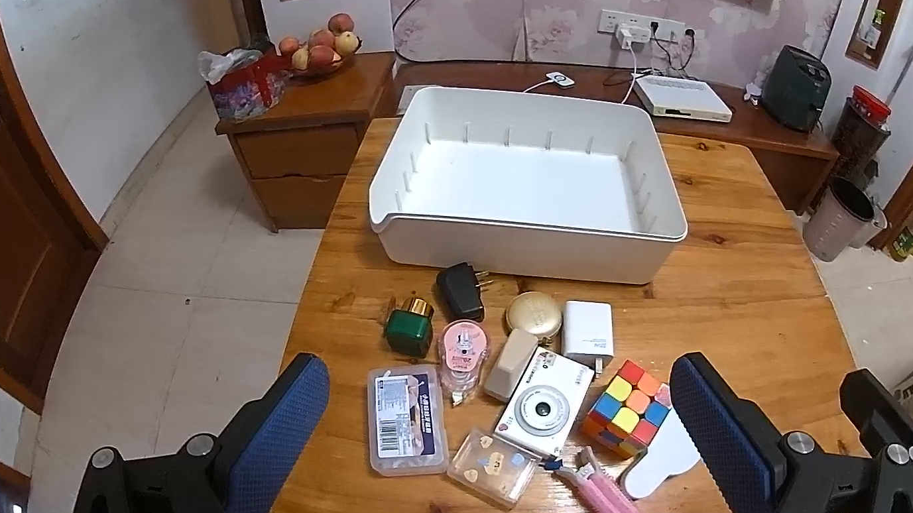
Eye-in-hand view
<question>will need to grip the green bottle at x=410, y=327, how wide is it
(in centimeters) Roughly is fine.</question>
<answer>4</answer>
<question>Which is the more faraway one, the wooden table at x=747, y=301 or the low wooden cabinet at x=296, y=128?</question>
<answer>low wooden cabinet</answer>
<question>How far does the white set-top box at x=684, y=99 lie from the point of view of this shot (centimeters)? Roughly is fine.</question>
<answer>119</answer>
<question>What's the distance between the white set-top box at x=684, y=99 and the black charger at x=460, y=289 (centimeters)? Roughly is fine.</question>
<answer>116</answer>
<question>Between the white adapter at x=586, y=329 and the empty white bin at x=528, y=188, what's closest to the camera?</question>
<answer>white adapter</answer>
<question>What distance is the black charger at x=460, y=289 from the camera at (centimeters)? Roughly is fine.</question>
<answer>38</answer>
